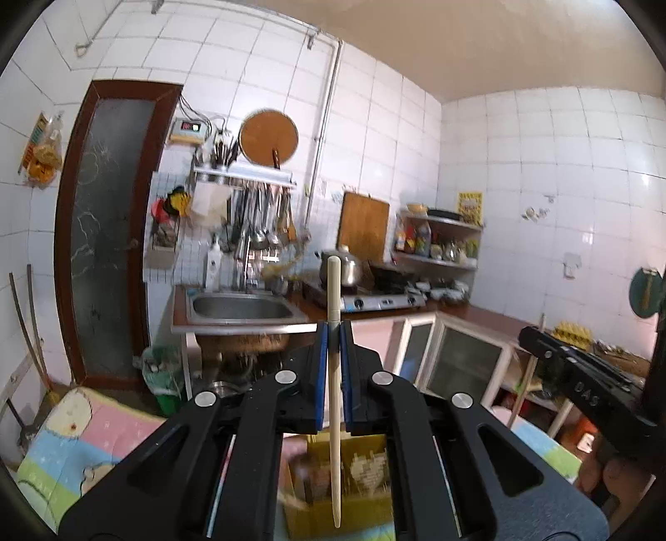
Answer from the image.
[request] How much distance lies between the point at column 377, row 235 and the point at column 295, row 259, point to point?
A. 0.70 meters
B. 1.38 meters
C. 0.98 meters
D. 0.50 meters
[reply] A.
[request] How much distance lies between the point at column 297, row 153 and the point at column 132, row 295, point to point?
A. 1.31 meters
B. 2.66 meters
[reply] A.
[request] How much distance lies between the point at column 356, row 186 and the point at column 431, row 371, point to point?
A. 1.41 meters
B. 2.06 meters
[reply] A.
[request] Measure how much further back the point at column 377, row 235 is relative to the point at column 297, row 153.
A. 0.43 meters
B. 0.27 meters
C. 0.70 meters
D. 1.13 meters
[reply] A.
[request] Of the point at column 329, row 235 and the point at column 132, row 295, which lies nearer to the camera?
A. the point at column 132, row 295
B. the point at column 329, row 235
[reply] A.
